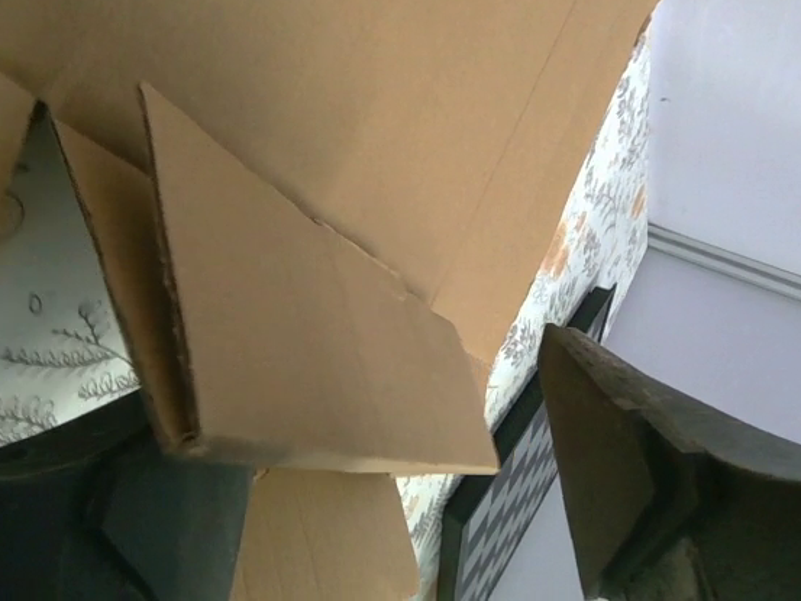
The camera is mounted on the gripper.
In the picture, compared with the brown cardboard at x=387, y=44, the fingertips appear lower.
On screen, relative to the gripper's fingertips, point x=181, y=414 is lower.
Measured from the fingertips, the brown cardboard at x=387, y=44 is 8.3cm away.
